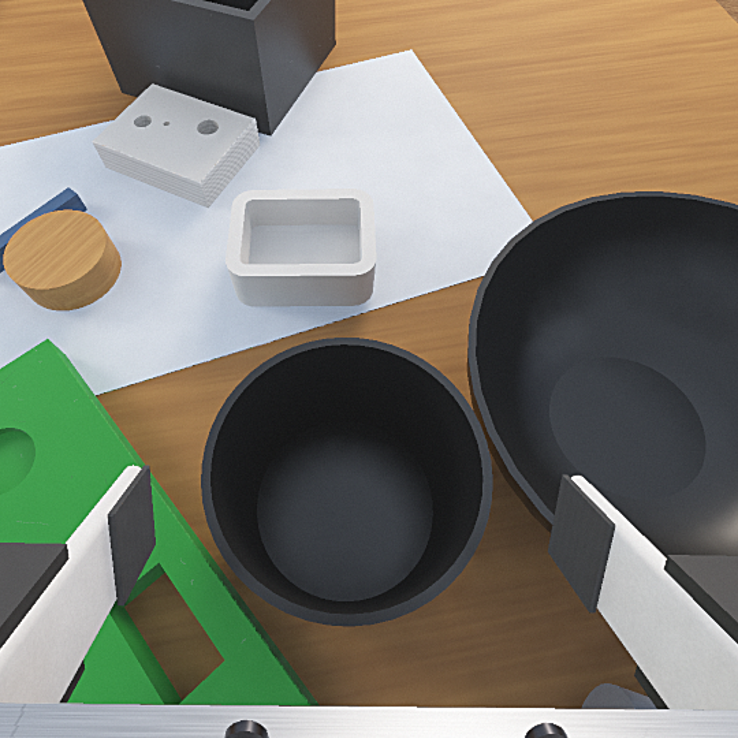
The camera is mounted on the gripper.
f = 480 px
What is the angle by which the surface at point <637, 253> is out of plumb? 31°
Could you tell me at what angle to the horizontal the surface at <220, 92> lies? 90°
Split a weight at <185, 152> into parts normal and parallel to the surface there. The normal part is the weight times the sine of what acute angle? 90°
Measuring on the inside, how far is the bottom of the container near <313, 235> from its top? 2 centimetres
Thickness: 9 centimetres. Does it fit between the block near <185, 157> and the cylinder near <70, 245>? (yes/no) No
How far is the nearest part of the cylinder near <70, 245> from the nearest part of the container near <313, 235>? 7 centimetres
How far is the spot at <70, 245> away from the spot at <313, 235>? 14 centimetres
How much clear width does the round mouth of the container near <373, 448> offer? 9 centimetres
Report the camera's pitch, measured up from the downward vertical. 26°
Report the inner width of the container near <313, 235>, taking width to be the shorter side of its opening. 5 centimetres
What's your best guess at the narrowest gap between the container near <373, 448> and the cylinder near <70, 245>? 14 centimetres
